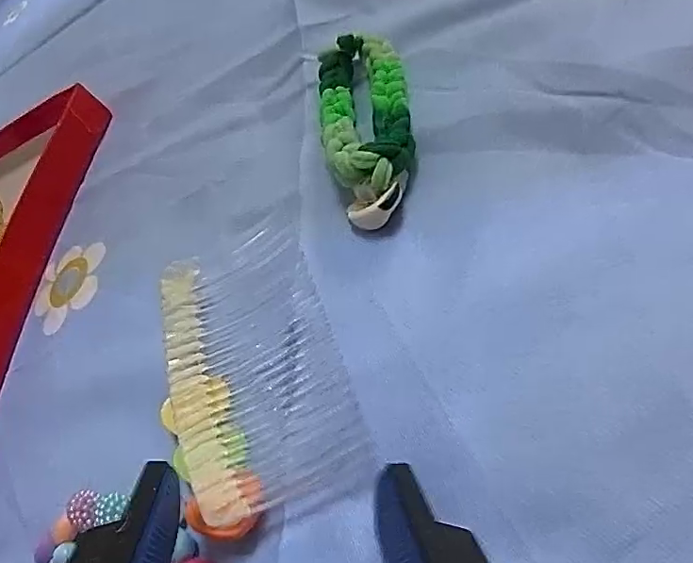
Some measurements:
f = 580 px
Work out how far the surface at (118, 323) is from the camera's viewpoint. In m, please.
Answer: 0.195 meters
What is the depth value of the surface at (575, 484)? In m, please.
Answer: 0.104 meters
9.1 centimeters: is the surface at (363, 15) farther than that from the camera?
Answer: yes
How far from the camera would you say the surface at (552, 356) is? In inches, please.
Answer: 4.8 inches
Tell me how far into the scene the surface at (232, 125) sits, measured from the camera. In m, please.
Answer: 0.225 meters
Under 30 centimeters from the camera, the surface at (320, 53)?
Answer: yes
